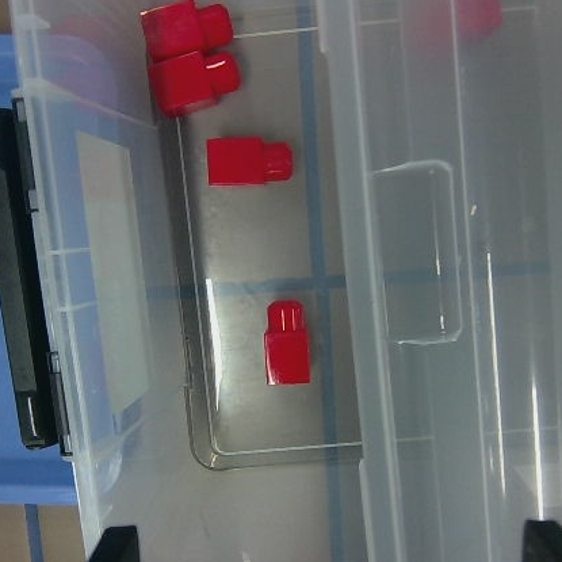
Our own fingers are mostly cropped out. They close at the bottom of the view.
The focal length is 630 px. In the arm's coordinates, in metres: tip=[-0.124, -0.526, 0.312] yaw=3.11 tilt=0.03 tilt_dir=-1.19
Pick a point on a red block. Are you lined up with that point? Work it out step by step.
Red block: pixel (285, 341)
Where the gripper would land: (304, 358)
Error right in the image ~ -0.013 m
Error up in the image ~ 0.013 m
Image right, in the arm's axes = (cos(yaw), sin(yaw)) = (cos(3.11), sin(3.11)) = (-1.000, 0.032)
Image up, in the arm's axes = (-sin(yaw), cos(yaw)) = (-0.032, -1.000)
Move = error right * image right + error up * image up = -0.013 * (-1.000, 0.032) + 0.013 * (-0.032, -1.000) = (0.013, -0.013) m
New position = tip + move = (-0.124, -0.526) + (0.013, -0.013) = (-0.111, -0.539) m
Length of the move = sqrt(0.013**2 + (-0.013)**2) = 0.018 m
Lined up (within 0.02 m)? 0.018 < 0.02, so yes
